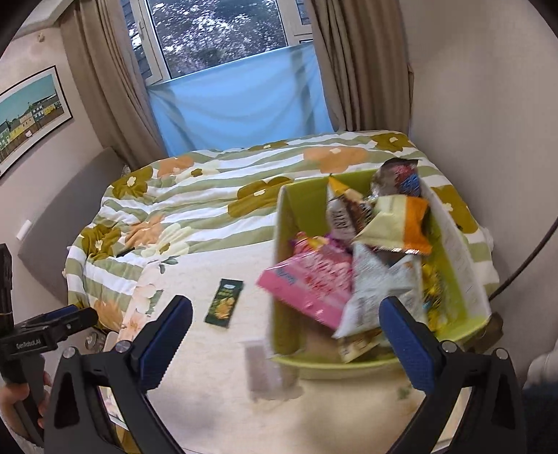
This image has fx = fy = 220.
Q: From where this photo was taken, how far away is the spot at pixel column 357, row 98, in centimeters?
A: approx. 113.5 centimeters
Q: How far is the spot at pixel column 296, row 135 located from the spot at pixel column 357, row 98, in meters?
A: approx. 0.499 meters
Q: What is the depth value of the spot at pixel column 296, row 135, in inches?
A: approx. 57.2 inches
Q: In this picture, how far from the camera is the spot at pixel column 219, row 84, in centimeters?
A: approx. 120.8 centimeters
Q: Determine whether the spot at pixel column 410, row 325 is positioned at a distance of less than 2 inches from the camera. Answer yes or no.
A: no
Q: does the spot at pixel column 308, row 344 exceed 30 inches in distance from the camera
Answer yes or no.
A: no
